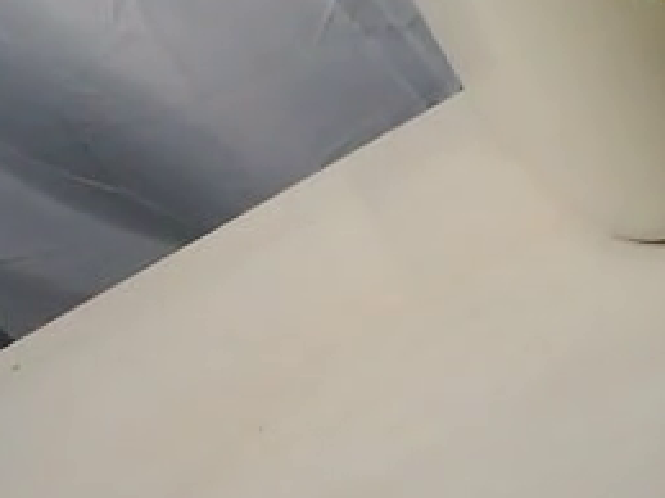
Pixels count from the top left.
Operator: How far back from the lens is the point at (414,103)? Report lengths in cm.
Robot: ~87.3 cm
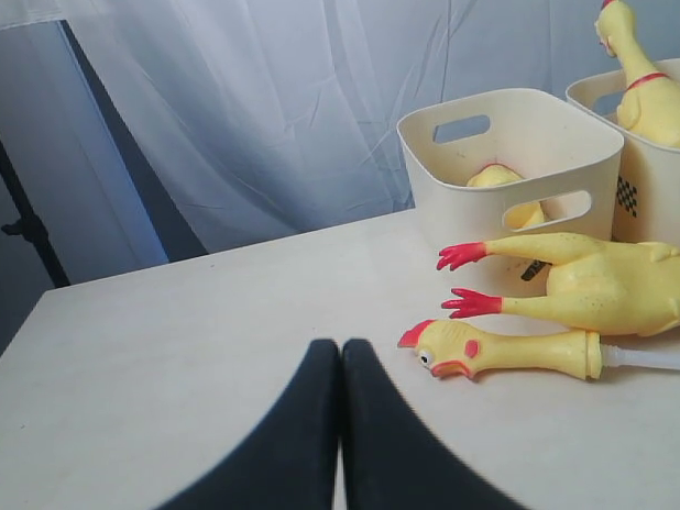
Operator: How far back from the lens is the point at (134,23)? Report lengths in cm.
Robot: ~80.7 cm
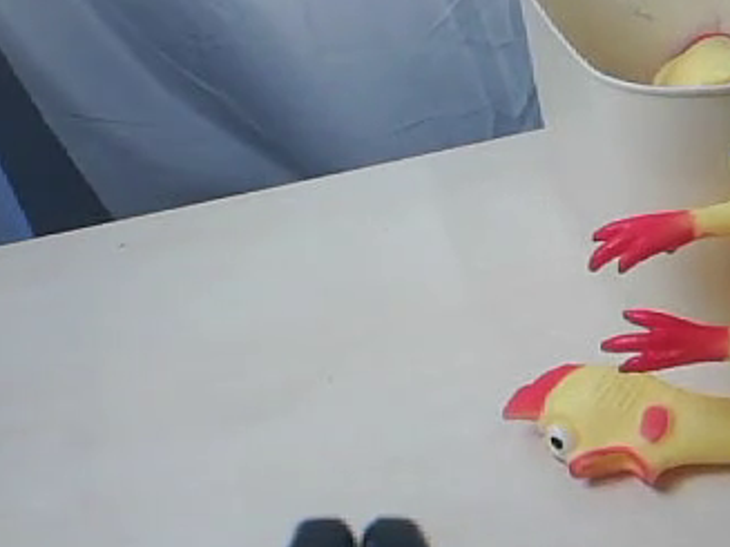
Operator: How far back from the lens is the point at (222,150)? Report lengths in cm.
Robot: ~104.4 cm
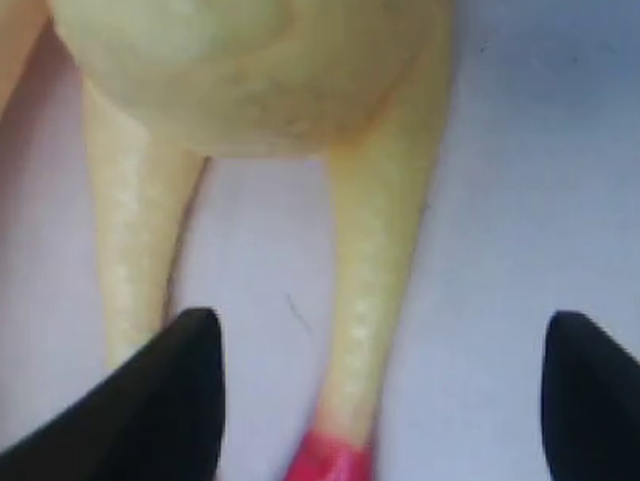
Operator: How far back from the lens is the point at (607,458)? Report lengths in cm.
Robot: ~9.2 cm
